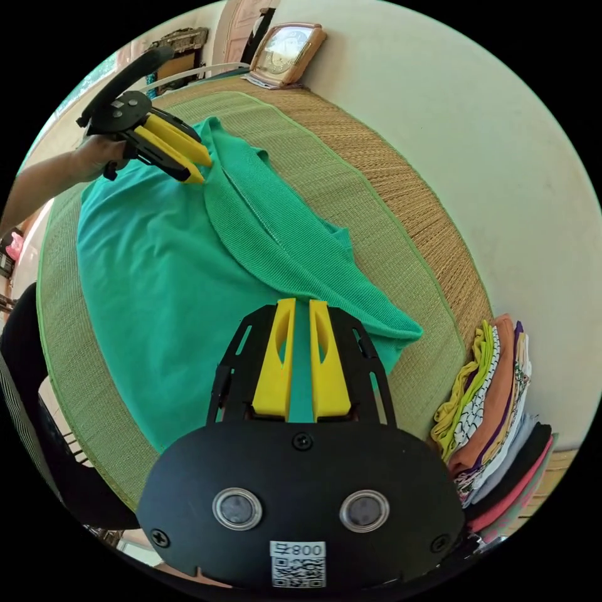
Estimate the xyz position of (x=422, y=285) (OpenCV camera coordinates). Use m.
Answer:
(0.231, -0.039, 0.292)

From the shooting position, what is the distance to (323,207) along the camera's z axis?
267mm

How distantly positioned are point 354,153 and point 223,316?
0.46 m

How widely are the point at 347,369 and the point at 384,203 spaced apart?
0.36m

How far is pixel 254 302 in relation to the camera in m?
0.20

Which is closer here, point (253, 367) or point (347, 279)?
point (253, 367)

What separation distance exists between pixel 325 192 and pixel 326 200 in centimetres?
1.9

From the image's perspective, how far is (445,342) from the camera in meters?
0.29

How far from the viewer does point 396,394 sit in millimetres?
240

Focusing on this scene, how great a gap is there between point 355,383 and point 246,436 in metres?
0.05

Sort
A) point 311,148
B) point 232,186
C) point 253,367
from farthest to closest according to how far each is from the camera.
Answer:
point 311,148 → point 232,186 → point 253,367

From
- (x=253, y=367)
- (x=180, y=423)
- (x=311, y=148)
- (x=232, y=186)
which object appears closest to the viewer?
(x=253, y=367)

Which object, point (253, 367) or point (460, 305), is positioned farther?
point (460, 305)

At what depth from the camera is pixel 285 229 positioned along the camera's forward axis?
222mm

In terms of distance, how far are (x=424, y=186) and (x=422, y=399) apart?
55.0 cm

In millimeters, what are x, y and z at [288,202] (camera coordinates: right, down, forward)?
(-21, -150, 231)

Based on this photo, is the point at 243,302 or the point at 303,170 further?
the point at 303,170

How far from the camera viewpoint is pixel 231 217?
20.9 cm

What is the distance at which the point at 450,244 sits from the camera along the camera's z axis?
13.90 inches

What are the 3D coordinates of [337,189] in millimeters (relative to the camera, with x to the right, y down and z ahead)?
(64, -215, 281)

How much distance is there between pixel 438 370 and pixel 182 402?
0.43 m

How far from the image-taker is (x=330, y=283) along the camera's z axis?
22.3cm

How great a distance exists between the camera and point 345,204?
279 millimetres
